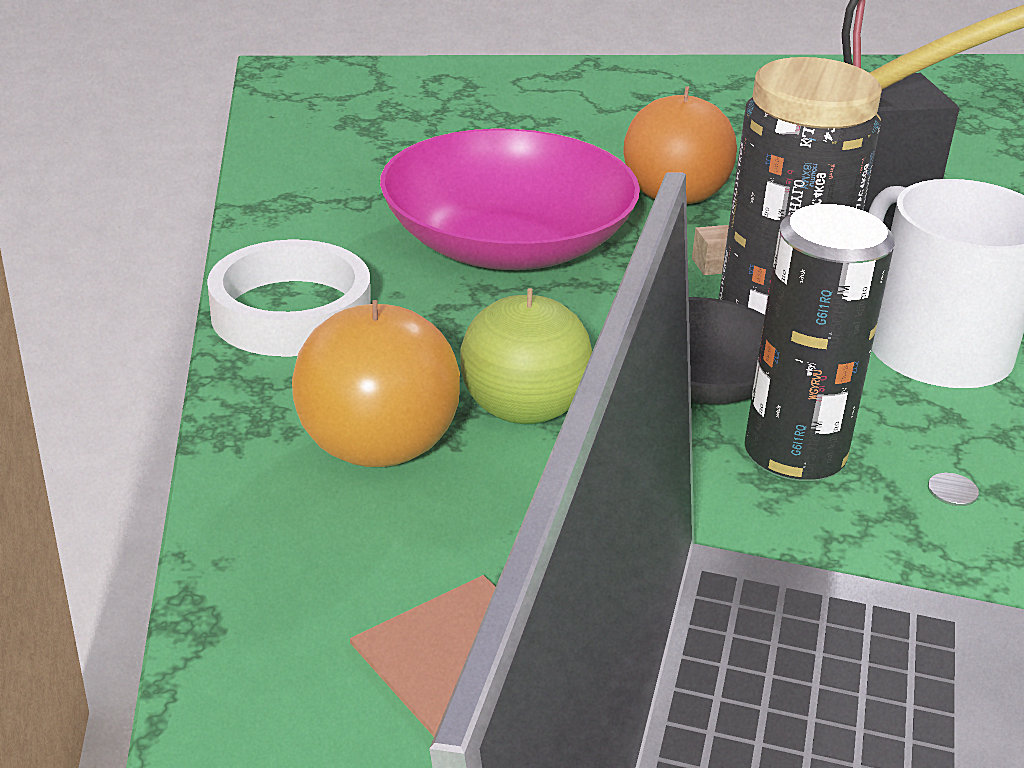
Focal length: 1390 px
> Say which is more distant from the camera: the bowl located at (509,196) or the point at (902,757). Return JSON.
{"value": "bowl located at (509,196)"}
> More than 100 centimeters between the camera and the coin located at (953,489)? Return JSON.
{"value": false}
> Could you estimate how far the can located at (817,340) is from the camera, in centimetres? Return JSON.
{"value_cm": 65.1}
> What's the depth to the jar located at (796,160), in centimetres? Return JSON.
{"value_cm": 74.0}
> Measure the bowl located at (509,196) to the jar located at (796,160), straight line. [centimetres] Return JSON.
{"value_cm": 25.3}
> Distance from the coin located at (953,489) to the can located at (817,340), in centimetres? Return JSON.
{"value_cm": 11.8}
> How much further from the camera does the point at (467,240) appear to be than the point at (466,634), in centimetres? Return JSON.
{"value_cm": 21.7}
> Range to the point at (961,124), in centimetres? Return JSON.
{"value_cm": 109.1}
